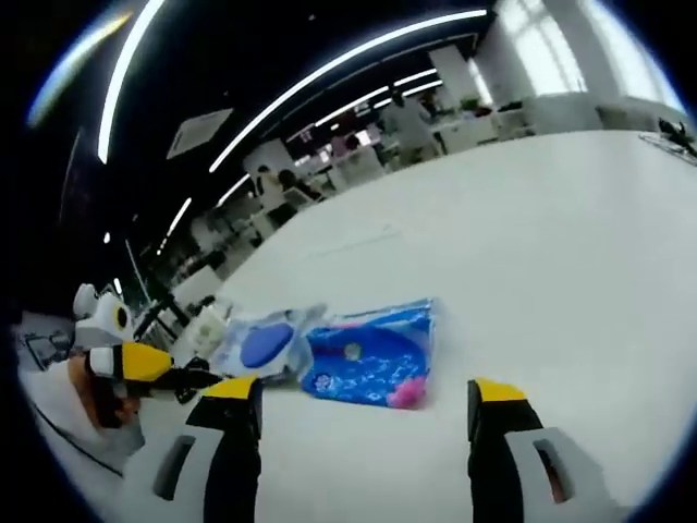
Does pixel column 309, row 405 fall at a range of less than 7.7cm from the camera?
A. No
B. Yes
A
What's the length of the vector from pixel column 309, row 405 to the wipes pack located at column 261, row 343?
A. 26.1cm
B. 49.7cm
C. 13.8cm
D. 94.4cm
C
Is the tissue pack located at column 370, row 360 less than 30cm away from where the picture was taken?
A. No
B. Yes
B
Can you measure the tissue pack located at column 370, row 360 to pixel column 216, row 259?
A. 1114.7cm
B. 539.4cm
B
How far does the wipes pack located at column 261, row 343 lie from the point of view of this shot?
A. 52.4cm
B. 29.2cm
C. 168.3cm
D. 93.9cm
B
